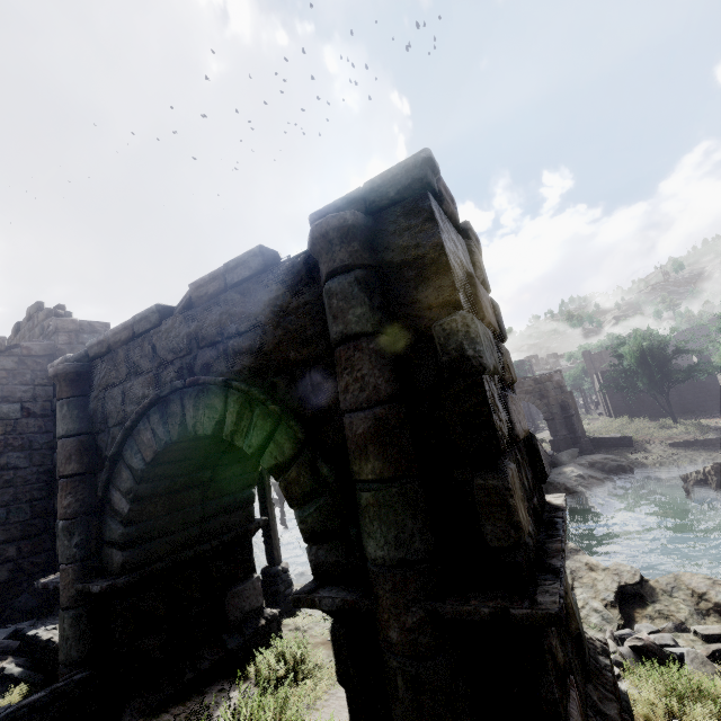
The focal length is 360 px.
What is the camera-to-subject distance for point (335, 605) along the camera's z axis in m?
3.14

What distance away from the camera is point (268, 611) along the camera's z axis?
7141mm

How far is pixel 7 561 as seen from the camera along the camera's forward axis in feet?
27.3

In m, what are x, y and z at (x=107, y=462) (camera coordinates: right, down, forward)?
(-3.83, 1.55, 5.46)

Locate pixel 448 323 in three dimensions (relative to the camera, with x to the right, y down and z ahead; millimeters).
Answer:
(744, -308, 3031)

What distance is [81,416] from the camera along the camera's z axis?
596 cm

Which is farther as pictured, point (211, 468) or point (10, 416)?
point (10, 416)

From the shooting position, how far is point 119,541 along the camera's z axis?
5.32m

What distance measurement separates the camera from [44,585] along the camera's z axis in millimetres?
5812

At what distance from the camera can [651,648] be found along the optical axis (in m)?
5.95

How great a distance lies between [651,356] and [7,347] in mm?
42269

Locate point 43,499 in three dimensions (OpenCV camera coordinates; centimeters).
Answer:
(-798, 350, 907)

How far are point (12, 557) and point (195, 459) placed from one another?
6736mm

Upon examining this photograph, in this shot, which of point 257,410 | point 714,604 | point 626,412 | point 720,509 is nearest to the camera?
point 257,410

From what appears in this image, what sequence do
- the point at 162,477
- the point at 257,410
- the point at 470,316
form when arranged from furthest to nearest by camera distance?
the point at 162,477 → the point at 257,410 → the point at 470,316

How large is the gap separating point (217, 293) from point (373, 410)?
2.79 m

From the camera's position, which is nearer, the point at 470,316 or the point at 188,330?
the point at 470,316

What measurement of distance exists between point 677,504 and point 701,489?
1351 mm

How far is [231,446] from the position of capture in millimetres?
6219

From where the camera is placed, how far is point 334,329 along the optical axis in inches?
133

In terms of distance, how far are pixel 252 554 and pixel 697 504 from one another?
73.6 feet

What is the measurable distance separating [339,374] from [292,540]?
25158 millimetres

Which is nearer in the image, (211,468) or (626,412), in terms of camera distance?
(211,468)
